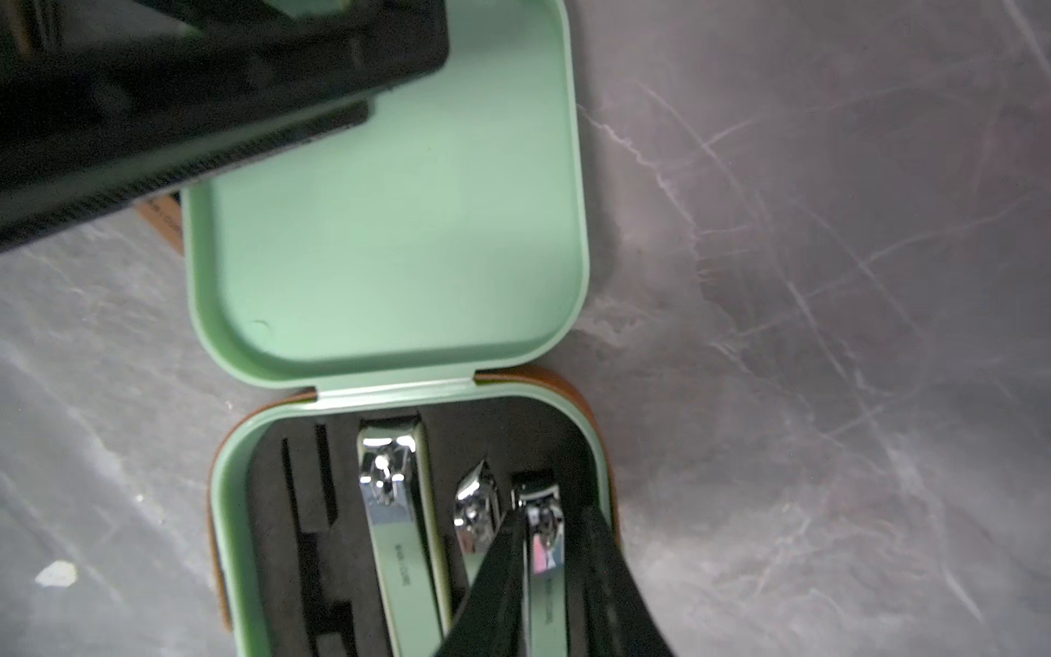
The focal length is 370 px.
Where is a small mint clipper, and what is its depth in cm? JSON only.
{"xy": [392, 443], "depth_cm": 9.7}
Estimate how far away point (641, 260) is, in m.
0.114
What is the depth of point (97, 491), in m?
0.118
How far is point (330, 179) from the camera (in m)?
0.098
